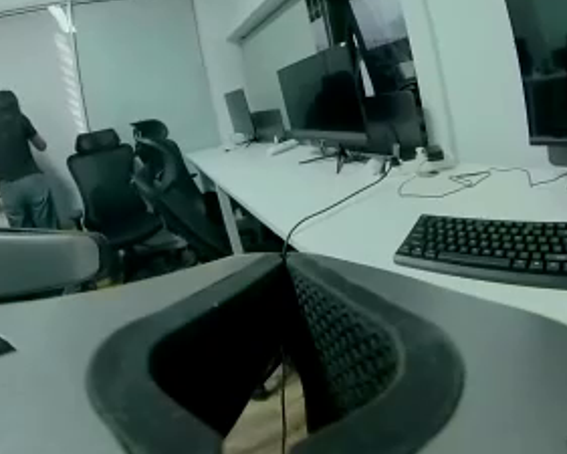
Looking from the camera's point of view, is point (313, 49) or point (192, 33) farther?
point (192, 33)

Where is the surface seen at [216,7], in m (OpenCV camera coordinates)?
(-0.717, -2.190, 2.529)

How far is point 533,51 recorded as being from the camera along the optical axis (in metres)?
0.461

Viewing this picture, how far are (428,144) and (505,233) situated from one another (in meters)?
0.701

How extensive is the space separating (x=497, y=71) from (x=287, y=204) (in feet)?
2.530

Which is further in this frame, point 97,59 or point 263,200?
point 97,59

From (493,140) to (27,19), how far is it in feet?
11.901

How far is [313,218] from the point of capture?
0.838m

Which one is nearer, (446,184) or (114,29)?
(446,184)

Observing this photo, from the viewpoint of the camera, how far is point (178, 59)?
103.20 inches

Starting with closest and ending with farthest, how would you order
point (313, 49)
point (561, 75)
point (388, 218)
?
1. point (561, 75)
2. point (388, 218)
3. point (313, 49)

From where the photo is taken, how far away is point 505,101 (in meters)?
0.748

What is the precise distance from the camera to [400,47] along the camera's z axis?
127.7 centimetres

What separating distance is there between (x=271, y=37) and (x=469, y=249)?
2.298 metres

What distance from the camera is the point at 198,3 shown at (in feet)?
8.040

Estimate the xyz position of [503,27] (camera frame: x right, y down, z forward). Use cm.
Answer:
(64.8, -50.9, 63.0)

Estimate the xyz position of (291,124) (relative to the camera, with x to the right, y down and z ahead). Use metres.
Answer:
(0.042, -0.524, 1.527)

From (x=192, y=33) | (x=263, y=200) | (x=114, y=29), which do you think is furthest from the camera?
(x=192, y=33)

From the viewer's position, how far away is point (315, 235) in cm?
74.8

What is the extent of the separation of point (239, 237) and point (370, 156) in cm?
115.2

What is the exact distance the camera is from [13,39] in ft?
6.315

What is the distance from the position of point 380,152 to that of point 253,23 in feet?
6.038

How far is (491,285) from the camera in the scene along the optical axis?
42.8 centimetres
